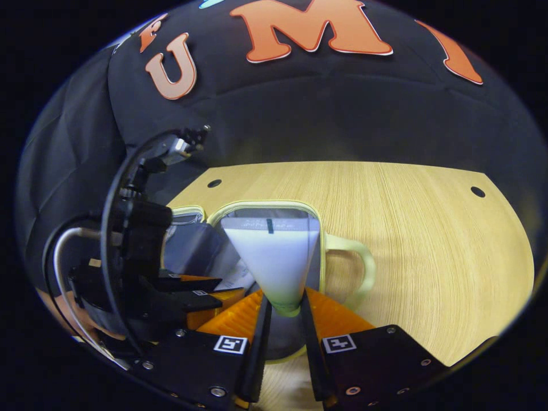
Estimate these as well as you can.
Comparing pixel (339, 204) and the light wooden table at (417, 240), the more distant object is pixel (339, 204).
Weighing the suitcase handle at (360, 268) against pixel (315, 123) for camera distance, the nearer is the suitcase handle at (360, 268).
The depth gap between pixel (188, 217) and the farther pixel (385, 123) is 5.7 cm.
The camera is separated from pixel (403, 279) by 21.3 cm.
Between pixel (182, 233) and pixel (295, 139), the one lying at greater depth is pixel (295, 139).
The segment joining the suitcase handle at (360, 268) and the light wooden table at (417, 240) has a length of 13.5 cm.
distance from pixel (295, 139) to pixel (385, 123) is roughly 27.8 cm
